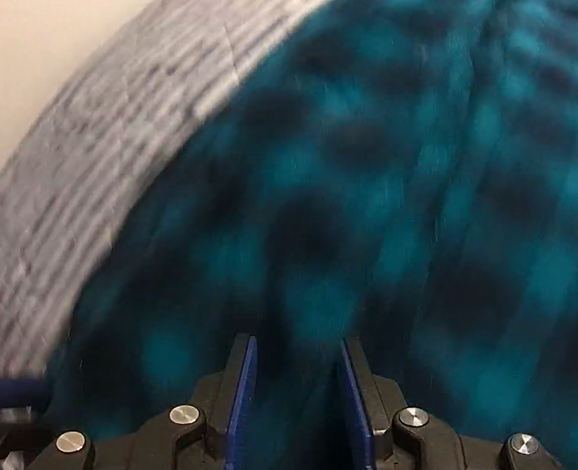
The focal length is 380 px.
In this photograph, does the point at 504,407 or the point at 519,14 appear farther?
the point at 519,14

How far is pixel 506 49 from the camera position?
18.4 centimetres

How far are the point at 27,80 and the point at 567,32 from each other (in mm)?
541

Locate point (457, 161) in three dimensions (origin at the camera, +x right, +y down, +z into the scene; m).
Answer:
(0.076, -0.033, 0.157)

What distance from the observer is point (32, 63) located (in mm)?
348

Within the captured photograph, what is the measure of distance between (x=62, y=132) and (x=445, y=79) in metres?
0.333

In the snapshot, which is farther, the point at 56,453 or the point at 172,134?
the point at 172,134

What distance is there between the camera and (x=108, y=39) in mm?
391

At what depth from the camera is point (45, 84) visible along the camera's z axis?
371mm

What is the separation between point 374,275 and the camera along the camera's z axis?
13.7 cm

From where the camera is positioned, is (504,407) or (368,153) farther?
(368,153)

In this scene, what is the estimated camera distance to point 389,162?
15.4 centimetres

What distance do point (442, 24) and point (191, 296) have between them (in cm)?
20.4

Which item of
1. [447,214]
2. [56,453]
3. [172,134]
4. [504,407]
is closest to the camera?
[56,453]

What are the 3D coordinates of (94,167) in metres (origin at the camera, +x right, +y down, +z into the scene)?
(-0.148, -0.051, 0.259)

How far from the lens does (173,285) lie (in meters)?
0.164

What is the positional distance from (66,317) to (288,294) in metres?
0.158

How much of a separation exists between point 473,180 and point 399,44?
9.3 cm

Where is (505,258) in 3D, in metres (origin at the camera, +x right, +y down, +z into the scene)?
(0.087, 0.009, 0.135)

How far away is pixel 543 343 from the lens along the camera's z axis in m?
0.116

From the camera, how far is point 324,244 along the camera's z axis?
146 millimetres

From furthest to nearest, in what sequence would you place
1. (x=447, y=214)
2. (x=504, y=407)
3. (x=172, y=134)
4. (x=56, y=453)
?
(x=172, y=134)
(x=447, y=214)
(x=504, y=407)
(x=56, y=453)

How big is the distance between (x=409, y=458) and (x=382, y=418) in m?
0.012
